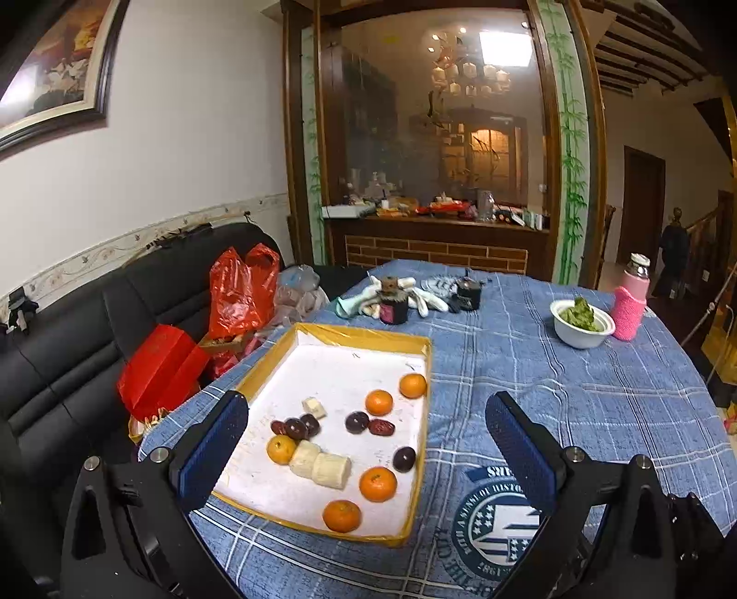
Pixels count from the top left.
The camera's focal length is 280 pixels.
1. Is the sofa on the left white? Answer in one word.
No
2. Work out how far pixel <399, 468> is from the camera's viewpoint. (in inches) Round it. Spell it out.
ten inches
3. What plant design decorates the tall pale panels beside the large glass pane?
The panels are decorated with green bamboo.
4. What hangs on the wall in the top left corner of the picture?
It is a framed picture.
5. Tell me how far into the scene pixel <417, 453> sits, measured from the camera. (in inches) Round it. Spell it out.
eleven inches
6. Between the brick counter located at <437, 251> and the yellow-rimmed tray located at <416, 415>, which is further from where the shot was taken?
the brick counter
